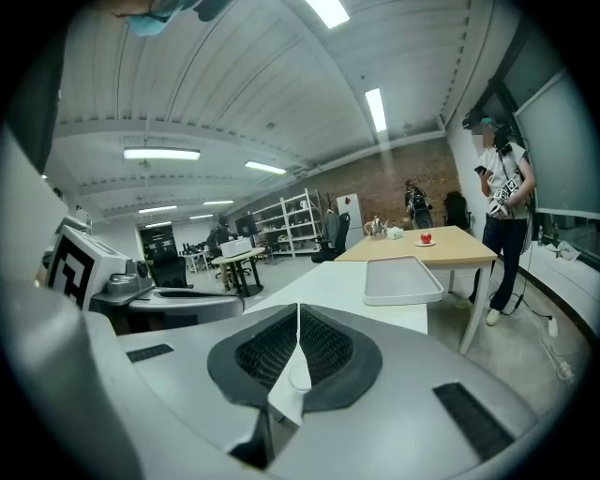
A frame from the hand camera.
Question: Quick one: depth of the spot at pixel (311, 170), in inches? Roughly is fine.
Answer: 156

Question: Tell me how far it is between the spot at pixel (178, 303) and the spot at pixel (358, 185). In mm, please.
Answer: 4193

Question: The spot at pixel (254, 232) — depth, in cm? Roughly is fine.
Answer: 441

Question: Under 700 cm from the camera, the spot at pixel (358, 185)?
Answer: yes

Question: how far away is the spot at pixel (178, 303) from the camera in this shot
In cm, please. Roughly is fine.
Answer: 9

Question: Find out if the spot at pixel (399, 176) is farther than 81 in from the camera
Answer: yes

